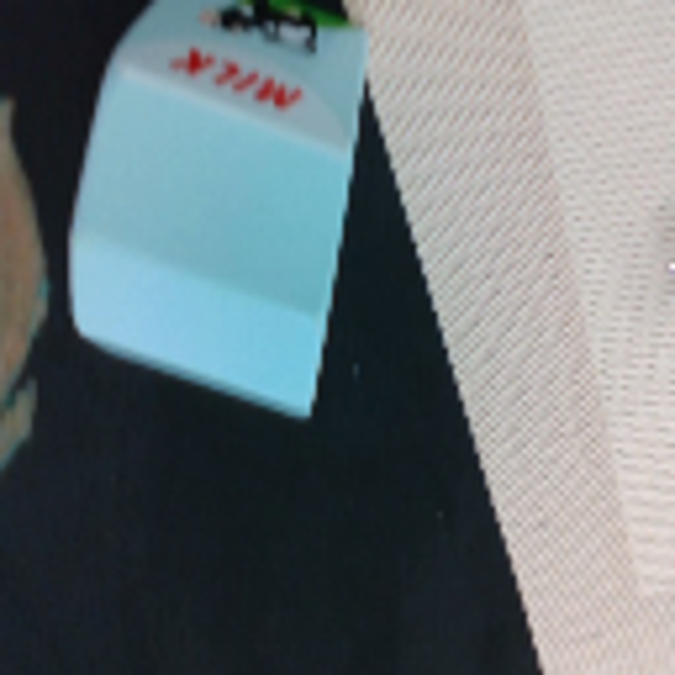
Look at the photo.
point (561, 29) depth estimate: 0.158 m
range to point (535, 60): 0.161 m
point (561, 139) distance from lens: 0.169 m
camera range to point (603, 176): 0.174 m
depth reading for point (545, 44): 0.159 m
